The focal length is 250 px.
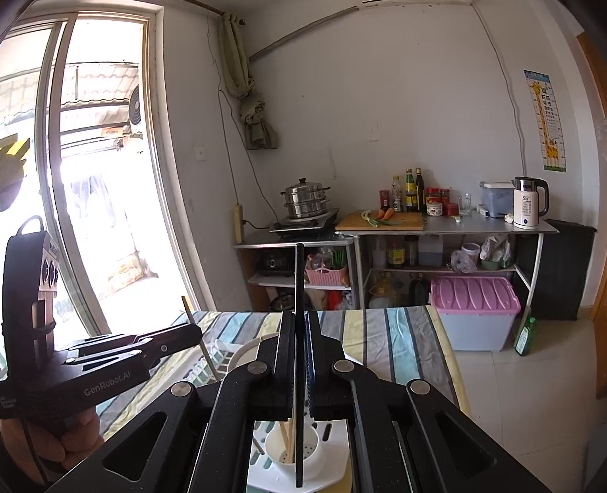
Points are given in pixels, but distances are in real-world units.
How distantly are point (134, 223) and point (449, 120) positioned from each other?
348.1cm

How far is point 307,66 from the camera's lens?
1346mm

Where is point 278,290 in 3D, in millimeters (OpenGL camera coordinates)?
(-173, -304, -1684)

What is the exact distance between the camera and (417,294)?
1416mm

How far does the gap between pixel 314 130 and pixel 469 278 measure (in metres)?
1.36

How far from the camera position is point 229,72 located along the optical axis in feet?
4.17

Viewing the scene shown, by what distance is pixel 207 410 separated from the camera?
0.200ft

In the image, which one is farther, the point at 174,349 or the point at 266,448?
the point at 266,448

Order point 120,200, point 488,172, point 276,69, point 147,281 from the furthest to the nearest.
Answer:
point 147,281 > point 120,200 > point 276,69 > point 488,172

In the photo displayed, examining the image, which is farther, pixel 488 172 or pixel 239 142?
pixel 239 142

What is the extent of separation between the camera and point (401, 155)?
133.5 centimetres

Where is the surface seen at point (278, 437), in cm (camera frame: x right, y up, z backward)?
(-2.9, -23.3, -23.2)

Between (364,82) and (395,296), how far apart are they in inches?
54.01

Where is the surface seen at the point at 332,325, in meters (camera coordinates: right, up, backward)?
(0.067, -0.181, -0.536)

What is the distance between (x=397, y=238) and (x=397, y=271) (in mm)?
203

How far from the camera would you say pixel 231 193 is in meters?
1.43

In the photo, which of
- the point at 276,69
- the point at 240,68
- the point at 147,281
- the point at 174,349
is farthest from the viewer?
the point at 147,281

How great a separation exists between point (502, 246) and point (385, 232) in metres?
0.79

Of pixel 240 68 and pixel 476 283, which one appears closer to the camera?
pixel 476 283

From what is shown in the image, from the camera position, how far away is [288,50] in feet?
4.38

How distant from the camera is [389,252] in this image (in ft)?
4.66

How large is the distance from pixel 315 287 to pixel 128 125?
2926 millimetres

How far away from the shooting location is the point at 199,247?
1231 millimetres
